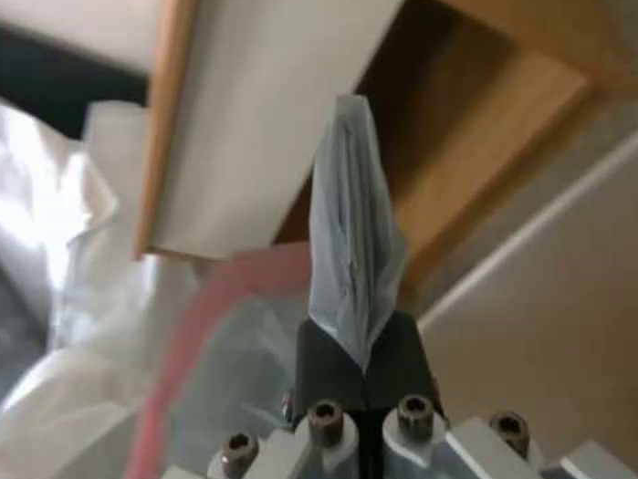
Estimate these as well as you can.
> Is the point at (466, 171) or the point at (300, 4) the nearer one?
Closer: the point at (300, 4)
> Is the point at (575, 117) or the point at (433, 246) the nearer one?
Closer: the point at (575, 117)
> Is the point at (291, 113) or the point at (512, 123) the nearer one?
Closer: the point at (291, 113)
> Looking at this photo, what's the depth of the point at (528, 70)?
Estimated at 20.2 inches.
> Length of the straight line joining the point at (528, 70) and the point at (300, 4)?
It's about 12.0 inches.
> distance the point at (291, 113) and the point at (512, 123)
Around 10.9 inches, point to point.
> Any idea how far the point at (433, 246) is from the point at (575, 117)?
~8.7 inches
